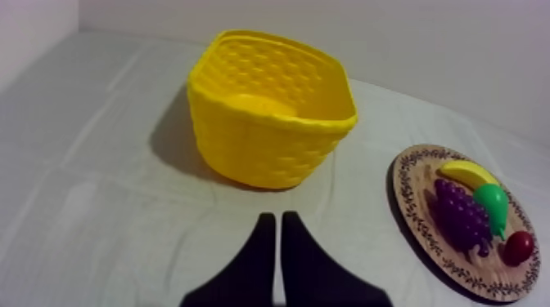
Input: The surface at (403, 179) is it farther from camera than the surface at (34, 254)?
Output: yes
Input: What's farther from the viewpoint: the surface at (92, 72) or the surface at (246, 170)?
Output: The farther one is the surface at (92, 72).
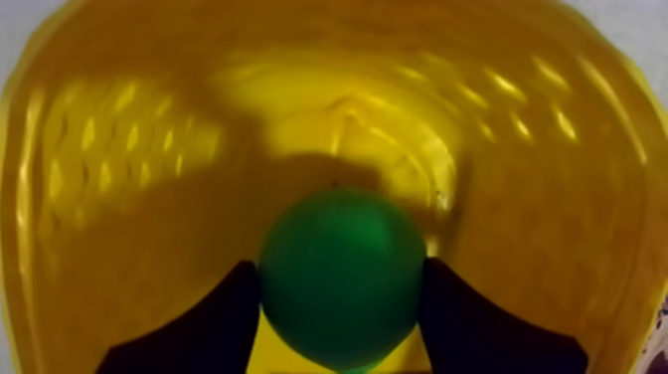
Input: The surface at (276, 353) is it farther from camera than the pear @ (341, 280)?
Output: yes
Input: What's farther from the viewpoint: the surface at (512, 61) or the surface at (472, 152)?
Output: The farther one is the surface at (472, 152).
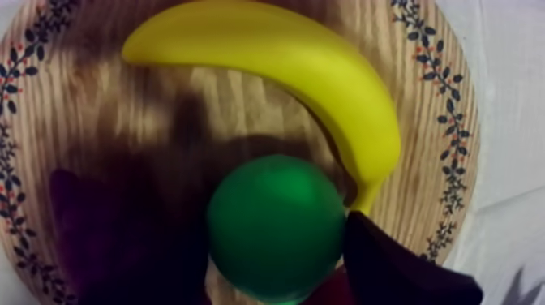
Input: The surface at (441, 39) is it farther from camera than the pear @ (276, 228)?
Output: yes
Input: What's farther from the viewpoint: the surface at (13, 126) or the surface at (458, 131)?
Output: The farther one is the surface at (458, 131).
